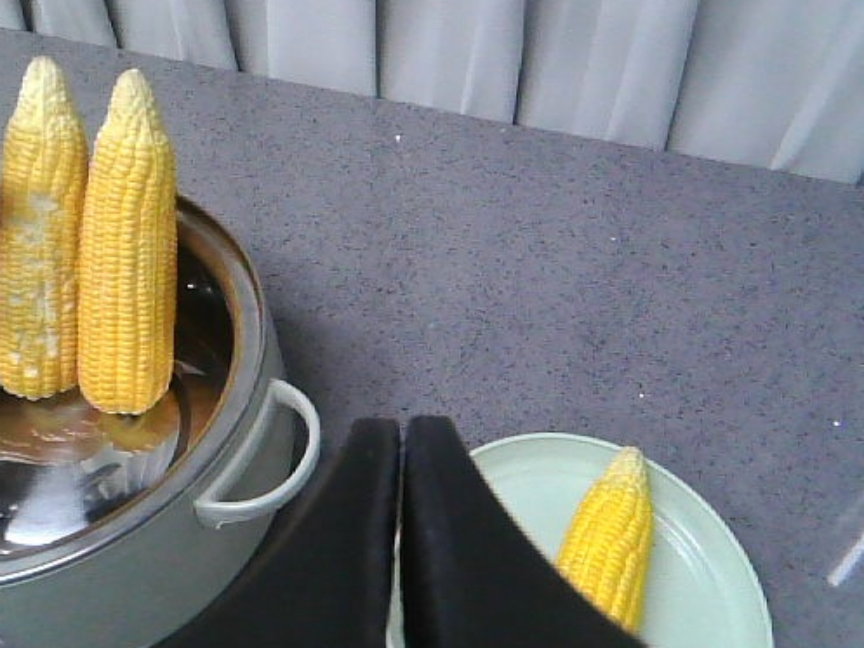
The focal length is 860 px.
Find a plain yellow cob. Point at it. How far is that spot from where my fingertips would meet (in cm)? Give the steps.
Where the fingertips would meet: at (402, 480), depth ≈ 12.0 cm
Plain yellow cob: at (44, 164), depth ≈ 43.7 cm
Ahead = object depth − fingertip depth = 43.7 − 12.0 = 31.7 cm
Right of the fingertips ≈ -18.1 cm
Down from the fingertips ≈ -8.3 cm
Straight-line distance = √(ahead² + right² + down²) = √(31.7² + (-18.1)² + (-8.3)²) = 37.4 cm
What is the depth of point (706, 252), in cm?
63.5
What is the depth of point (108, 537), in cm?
35.3
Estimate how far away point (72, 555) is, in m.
0.348
